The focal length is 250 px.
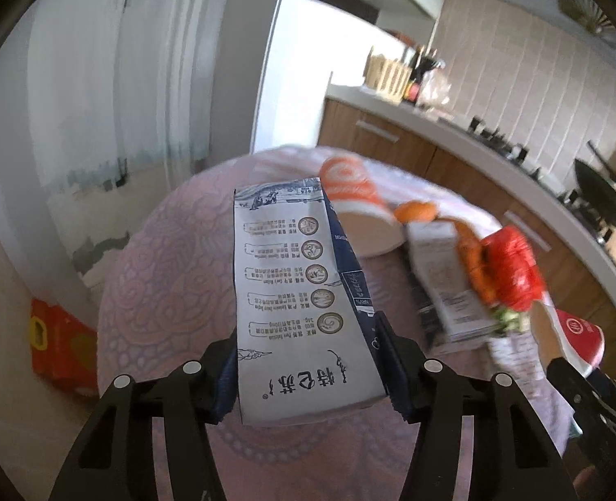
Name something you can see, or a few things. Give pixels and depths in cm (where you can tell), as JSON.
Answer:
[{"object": "red box", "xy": [57, 345]}, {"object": "round table", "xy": [159, 271], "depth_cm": 17.8}]

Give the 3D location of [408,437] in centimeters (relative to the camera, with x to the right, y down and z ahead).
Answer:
(6.8, 12.8, 12.5)

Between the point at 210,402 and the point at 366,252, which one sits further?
the point at 366,252

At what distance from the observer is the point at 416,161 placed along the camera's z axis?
0.585 metres

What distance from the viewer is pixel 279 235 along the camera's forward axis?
13.4 cm

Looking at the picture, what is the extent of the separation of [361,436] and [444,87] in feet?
4.046

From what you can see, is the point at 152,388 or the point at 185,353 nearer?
the point at 152,388

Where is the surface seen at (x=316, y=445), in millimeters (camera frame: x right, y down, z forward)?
(4, 117, 117)

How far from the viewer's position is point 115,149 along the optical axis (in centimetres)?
66.8

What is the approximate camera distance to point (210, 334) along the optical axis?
0.155 m

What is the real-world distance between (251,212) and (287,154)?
0.817 ft

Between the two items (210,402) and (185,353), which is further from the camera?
(185,353)

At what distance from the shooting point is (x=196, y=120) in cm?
80.5

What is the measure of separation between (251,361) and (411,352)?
0.062 m

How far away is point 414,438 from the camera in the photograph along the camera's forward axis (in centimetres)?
12.4

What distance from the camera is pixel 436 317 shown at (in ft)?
0.606

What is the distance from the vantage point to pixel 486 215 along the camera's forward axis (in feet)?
1.281

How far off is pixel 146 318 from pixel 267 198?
0.122m
